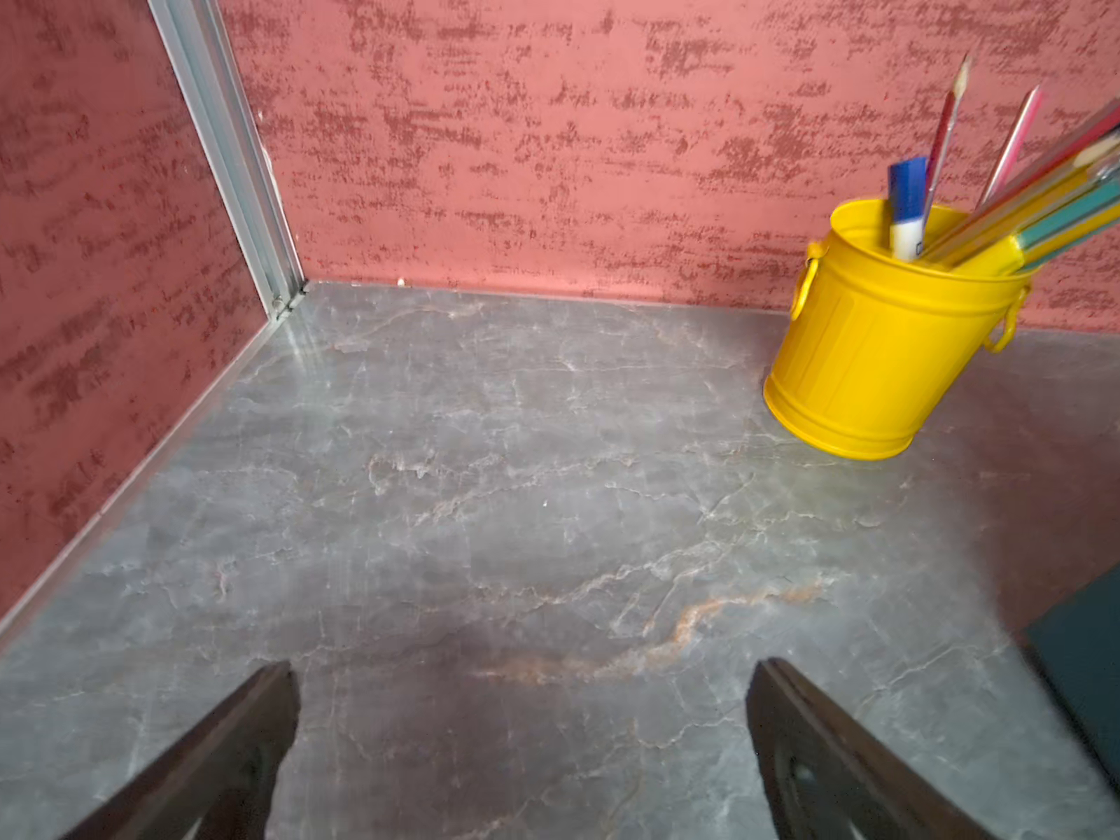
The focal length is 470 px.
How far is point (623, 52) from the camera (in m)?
0.339
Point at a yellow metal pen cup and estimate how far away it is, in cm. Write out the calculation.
Location: (888, 327)
Edge pixels: (833, 453), (923, 264)
Size in pixels = √((923 − 833)² + (453 − 264)²) = 209 px
Physical size ≈ 11.2 cm
Distance from the camera = focal length × physical size / size in pixels = 470 × 11.2 / 209 = 25.2 cm
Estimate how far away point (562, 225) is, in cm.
42.2
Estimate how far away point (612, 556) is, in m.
0.246
